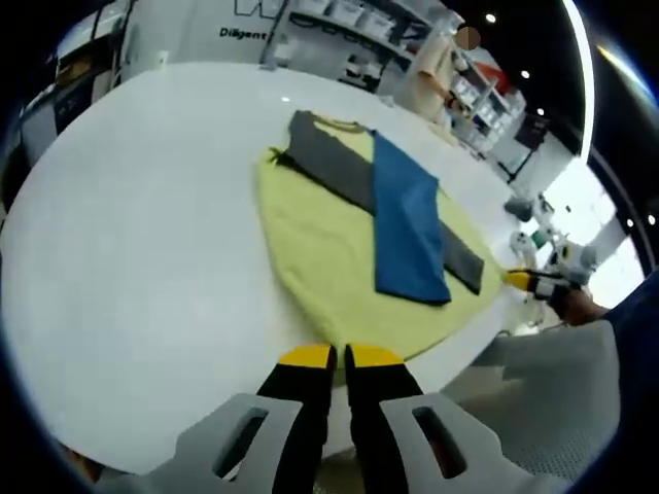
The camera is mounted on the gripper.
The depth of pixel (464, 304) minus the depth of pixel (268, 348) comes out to 10 cm.
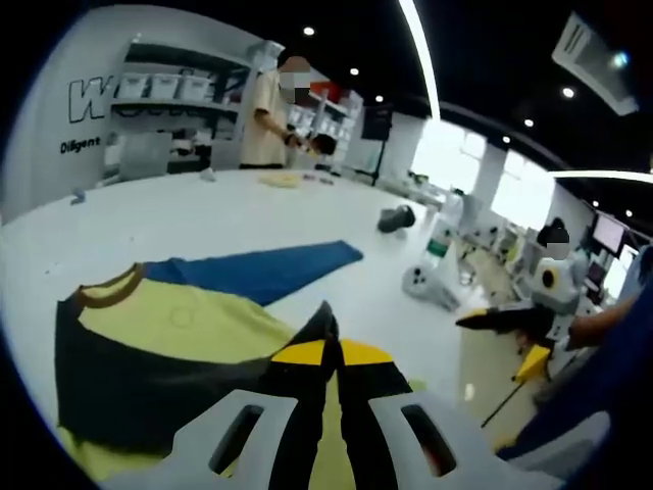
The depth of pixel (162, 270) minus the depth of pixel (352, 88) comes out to -379 cm.
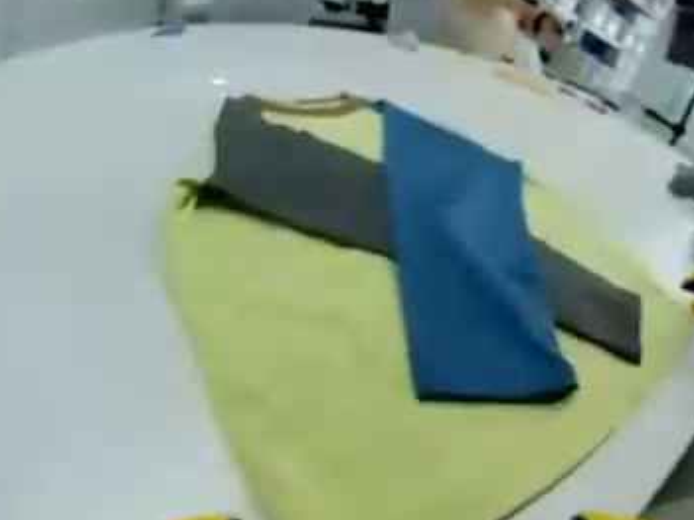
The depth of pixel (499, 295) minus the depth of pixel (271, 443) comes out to 9 cm.
